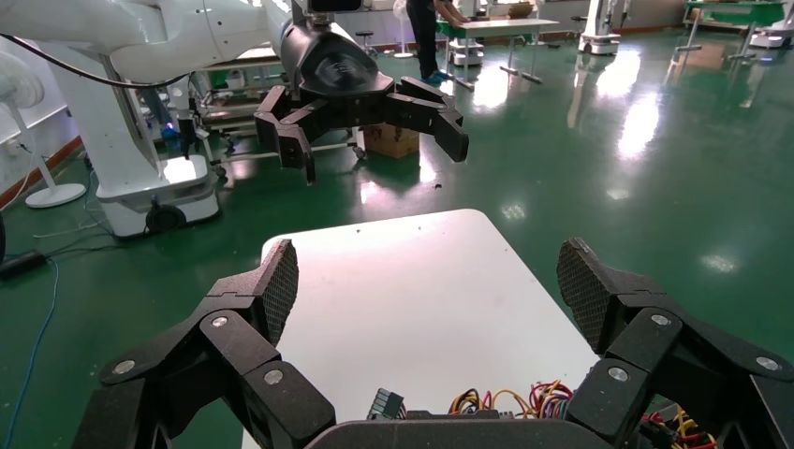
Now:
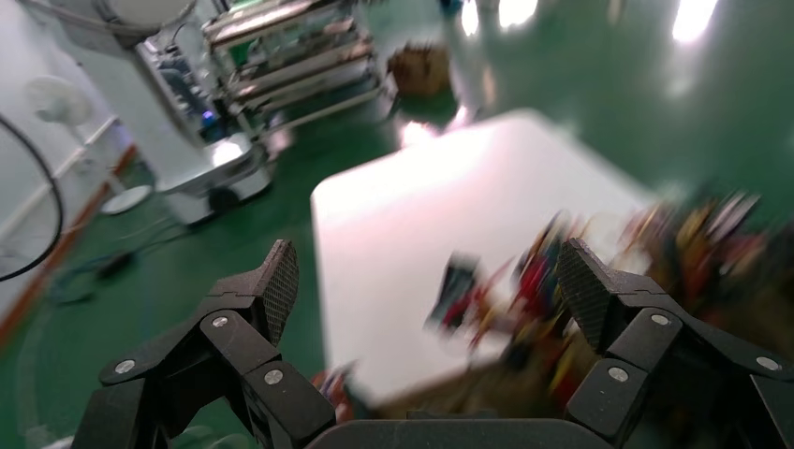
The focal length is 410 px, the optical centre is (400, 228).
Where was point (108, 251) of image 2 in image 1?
[17, 247]
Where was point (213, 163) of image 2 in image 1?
[166, 179]
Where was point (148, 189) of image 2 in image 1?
[83, 189]
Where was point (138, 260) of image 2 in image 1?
[51, 265]
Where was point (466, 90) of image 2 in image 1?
[431, 162]
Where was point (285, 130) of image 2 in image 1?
[247, 161]
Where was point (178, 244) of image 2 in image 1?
[102, 256]
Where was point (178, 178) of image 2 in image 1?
[122, 187]
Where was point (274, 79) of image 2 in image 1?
[247, 112]
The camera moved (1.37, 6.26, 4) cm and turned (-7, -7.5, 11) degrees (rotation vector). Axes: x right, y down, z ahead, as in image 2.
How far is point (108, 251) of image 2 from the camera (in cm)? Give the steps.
Same point in image 1: (17, 247)
Lens distortion: small
With the camera's turn undone = (17, 247) rotated by (7, 7.5, -11) degrees = (114, 258)
Disparity in y = 258 − 251 = 7 px, too small to triangulate
Depth ≈ 315.2 cm
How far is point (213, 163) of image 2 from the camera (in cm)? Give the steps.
Same point in image 1: (166, 179)
Lens distortion: small
With the camera's turn undone = (166, 179) rotated by (7, 7.5, -11) degrees = (220, 171)
Disparity in y = 171 − 163 = 8 px, too small to triangulate
Depth ≈ 284.5 cm
